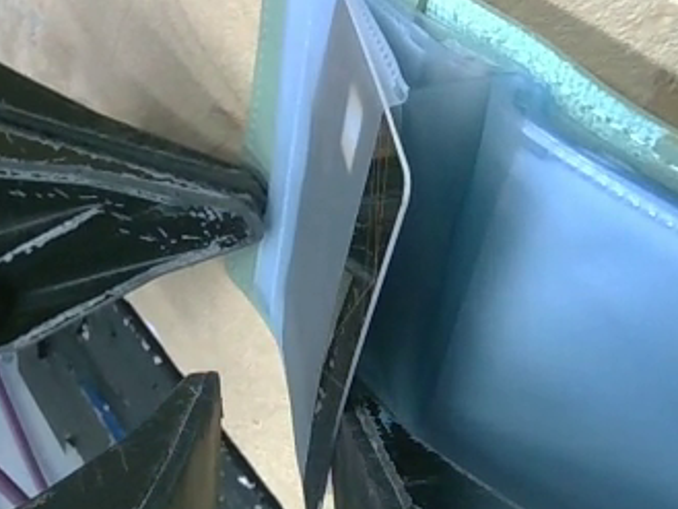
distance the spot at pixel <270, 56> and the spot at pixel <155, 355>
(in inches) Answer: 5.3 in
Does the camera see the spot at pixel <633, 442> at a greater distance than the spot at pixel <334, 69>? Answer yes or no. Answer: no
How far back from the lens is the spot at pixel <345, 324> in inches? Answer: 5.1 in
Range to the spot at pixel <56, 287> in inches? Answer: 7.8 in
